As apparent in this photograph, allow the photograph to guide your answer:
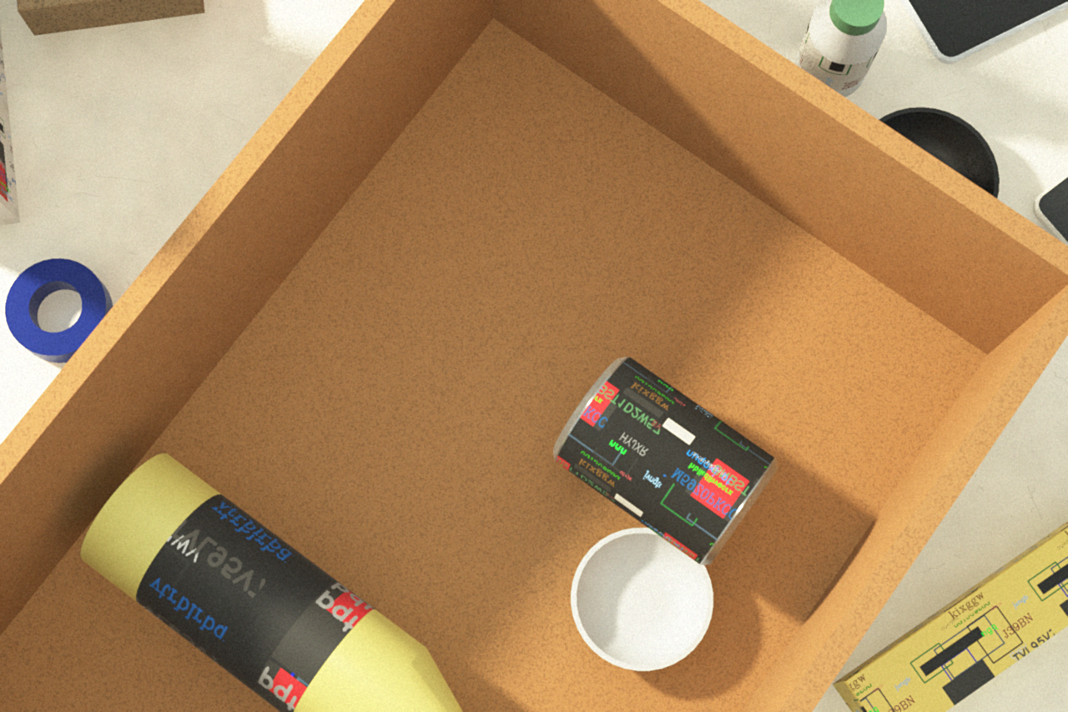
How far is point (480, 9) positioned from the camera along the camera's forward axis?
104.0 centimetres

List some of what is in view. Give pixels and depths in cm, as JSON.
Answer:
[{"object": "can", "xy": [663, 459], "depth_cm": 92.8}]

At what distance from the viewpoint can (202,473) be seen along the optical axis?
1.01 metres

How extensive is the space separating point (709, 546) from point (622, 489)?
5.7 cm

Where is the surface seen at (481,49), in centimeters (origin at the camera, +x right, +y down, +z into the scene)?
(-3.4, -19.5, 107.1)

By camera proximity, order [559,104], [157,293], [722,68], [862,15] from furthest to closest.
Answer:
[559,104], [862,15], [722,68], [157,293]

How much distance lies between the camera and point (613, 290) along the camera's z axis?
3.395 ft

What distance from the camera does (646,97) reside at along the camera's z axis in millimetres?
1025

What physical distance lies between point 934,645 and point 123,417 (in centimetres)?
47.1

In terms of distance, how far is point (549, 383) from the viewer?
1.02 m

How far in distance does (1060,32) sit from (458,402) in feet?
1.49

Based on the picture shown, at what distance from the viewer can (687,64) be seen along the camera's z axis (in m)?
0.94

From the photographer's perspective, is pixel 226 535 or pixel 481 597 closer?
pixel 226 535

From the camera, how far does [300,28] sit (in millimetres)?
1077

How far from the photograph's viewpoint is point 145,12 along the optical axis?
1065mm

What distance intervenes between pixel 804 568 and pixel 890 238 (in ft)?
0.66

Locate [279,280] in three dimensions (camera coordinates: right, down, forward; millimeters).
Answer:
(-155, -46, 1028)

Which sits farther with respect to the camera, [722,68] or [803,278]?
[803,278]
